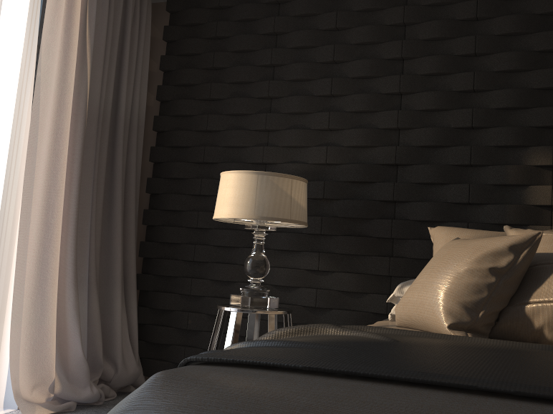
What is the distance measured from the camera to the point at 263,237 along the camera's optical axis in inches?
122

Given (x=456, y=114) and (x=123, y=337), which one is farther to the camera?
(x=123, y=337)

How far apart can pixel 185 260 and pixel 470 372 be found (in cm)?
274

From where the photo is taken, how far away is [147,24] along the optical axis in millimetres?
4157

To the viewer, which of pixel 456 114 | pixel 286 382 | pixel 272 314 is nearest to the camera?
pixel 286 382

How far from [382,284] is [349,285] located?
0.59ft

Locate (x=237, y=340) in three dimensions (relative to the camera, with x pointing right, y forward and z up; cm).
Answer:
(-19, 324, -67)

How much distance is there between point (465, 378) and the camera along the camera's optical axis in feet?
4.19

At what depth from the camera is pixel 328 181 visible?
3.50m

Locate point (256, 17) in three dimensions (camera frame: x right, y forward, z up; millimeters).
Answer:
(-123, 3830, 1160)

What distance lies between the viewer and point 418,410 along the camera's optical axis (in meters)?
1.17

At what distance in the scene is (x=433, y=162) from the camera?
3283mm

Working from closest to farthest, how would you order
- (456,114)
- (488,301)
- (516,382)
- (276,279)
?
1. (516,382)
2. (488,301)
3. (456,114)
4. (276,279)

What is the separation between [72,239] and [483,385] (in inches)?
101

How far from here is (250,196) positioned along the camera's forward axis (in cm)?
291

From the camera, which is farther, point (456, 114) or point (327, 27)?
point (327, 27)

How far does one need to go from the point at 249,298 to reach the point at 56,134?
1.33 metres

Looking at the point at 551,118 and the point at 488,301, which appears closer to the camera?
the point at 488,301

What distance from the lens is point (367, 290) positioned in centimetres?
334

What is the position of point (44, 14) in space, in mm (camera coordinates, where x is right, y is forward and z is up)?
(-1267, 3546, 1061)

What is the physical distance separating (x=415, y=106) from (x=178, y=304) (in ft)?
5.95

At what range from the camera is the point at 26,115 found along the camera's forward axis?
3.19m

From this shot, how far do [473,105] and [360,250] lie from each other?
0.98 meters
